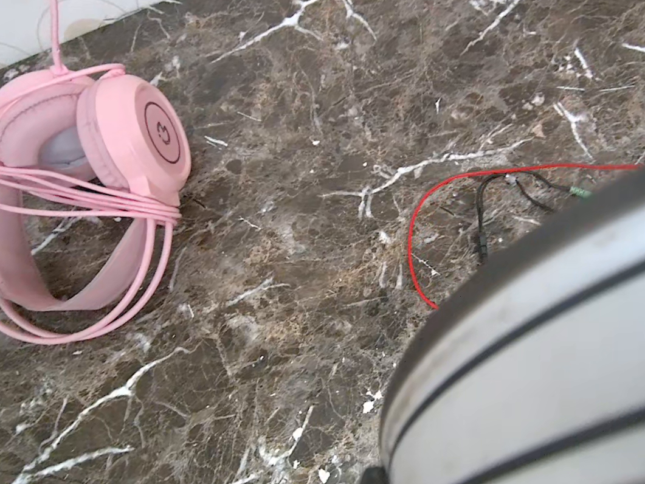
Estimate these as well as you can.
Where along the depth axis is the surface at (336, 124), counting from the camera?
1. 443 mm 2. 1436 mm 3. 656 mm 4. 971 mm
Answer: 1
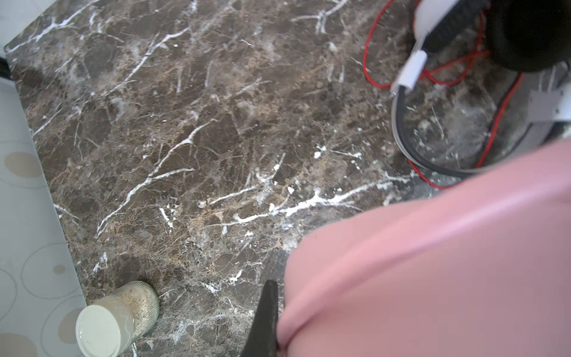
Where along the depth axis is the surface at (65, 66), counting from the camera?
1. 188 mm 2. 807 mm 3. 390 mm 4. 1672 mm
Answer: 3
